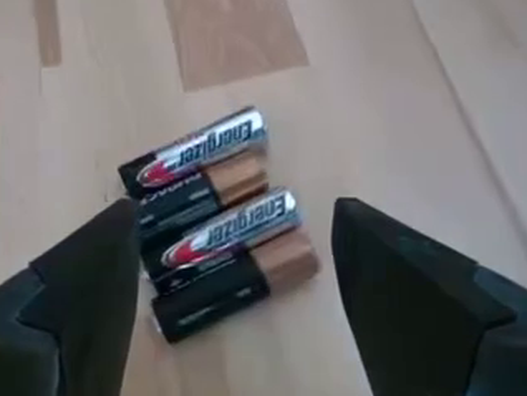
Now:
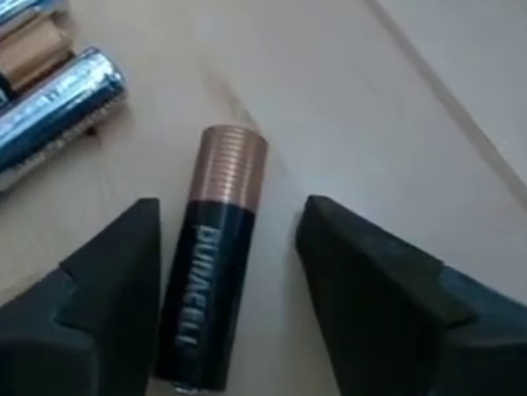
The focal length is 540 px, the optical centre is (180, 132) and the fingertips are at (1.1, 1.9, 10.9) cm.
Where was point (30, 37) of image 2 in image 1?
[239, 166]
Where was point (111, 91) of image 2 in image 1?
[292, 226]
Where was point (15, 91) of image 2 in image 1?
[224, 206]
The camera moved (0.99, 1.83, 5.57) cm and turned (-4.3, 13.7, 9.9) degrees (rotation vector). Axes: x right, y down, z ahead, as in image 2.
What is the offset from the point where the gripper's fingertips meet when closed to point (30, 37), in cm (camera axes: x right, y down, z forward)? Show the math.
In image 1: (239, 166)
Lens distortion: small
Without the rotation = (239, 166) rotated by (4.3, -13.7, -9.9) degrees = (111, 126)
Shift in y = 126 - 37 = 89 px
Pixels from centre = 126 - 132 = -6 px
Depth = (focal length * move down - pixels from centre * move ahead) / shift = (540 * 1.83 - (-6) * 5.57) / 89 = (988.2 - (-33.42)) / 89 = 1021.62 / 89 = 11.5 cm
Right of the camera = (x - centre x) * depth / focal length = (30 - 180) * 11.5 / 540 = -3.2 cm
Down from the camera = (y - centre y) * depth / focal length = (37 - 132) * 11.5 / 540 = -2.0 cm
From the fingertips = (right, down, depth) - fingertips = (-3.2, -2.0, 11.5) - (1.1, 1.9, 10.9) = (-4.3, -3.9, 0.6) cm
Would the fingertips close on that exact spot? no
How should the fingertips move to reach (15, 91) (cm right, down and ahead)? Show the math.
In image 1: (224, 206)
Lens distortion: small
Without the rotation = (224, 206) rotated by (4.3, -13.7, -9.9) degrees = (103, 168)
Shift in x = 103 - 15 = 88 px
Pixels from centre = 103 - 180 = -77 px
Depth = (focal length * move right - pixels from centre * move ahead) / shift = (540 * 0.99 - (-77) * 5.57) / 88 = (534.6 - (-428.89)) / 88 = 963.49 / 88 = 10.9 cm
Right of the camera = (x - centre x) * depth / focal length = (15 - 180) * 10.9 / 540 = -3.3 cm
Down from the camera = (y - centre y) * depth / focal length = (91 - 132) * 10.9 / 540 = -0.8 cm
From the fingertips = (right, down, depth) - fingertips = (-3.3, -0.8, 10.9) - (1.1, 1.9, 10.9) = (-4.4, -2.7, 0.0) cm
Would the fingertips close on that exact spot? no
